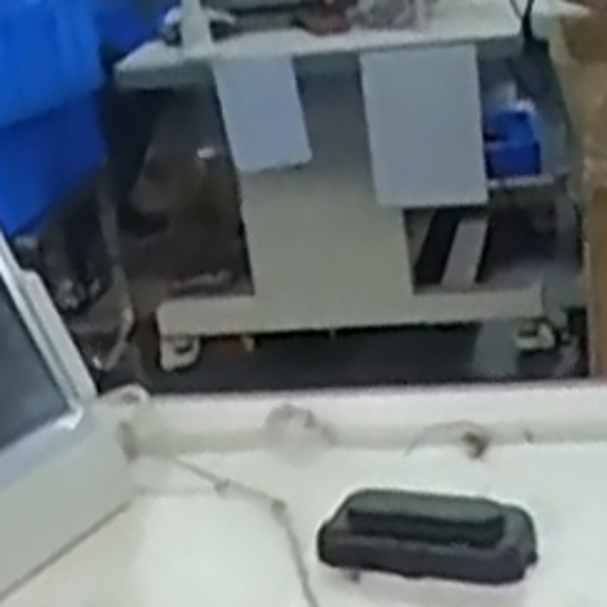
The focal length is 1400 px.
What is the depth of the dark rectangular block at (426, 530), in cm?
71.3
